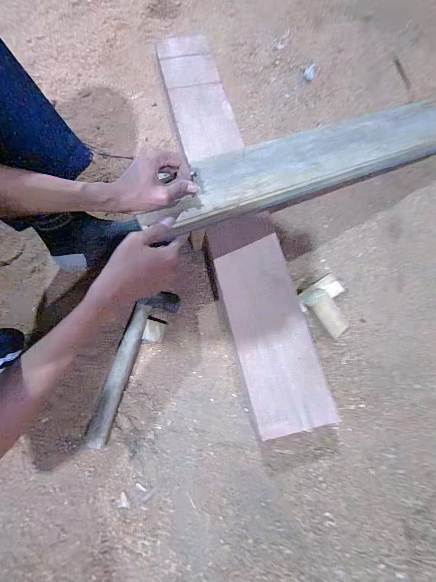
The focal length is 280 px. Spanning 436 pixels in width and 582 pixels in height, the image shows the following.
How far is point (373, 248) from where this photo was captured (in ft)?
1.80

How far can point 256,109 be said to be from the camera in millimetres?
653

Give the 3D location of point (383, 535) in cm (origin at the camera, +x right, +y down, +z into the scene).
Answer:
(23.0, 34.1, 40.7)

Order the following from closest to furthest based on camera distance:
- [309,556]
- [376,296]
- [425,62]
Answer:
[309,556] < [376,296] < [425,62]

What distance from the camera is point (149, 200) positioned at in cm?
39.7

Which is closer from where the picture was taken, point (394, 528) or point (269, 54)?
point (394, 528)

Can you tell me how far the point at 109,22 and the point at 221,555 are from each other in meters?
1.17

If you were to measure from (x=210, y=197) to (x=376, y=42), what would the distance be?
0.66m

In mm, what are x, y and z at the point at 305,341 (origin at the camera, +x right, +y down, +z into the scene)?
(132, 77, 437)

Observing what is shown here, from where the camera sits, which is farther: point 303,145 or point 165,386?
point 303,145

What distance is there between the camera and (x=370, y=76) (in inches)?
26.67

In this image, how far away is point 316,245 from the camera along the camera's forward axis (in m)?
0.55

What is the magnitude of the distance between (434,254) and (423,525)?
430mm

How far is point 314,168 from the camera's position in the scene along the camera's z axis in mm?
492

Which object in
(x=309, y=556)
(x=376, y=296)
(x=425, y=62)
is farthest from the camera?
(x=425, y=62)

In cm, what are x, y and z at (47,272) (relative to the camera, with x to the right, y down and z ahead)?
(-31.6, -3.3, 51.5)

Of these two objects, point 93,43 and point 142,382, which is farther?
point 93,43

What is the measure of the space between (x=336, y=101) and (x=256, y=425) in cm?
69.8

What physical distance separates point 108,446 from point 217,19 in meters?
1.05

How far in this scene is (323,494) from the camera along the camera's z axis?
1.397ft

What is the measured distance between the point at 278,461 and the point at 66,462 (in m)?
0.33

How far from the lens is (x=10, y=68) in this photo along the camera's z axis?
0.30 meters

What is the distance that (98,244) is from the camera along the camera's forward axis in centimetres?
45.6
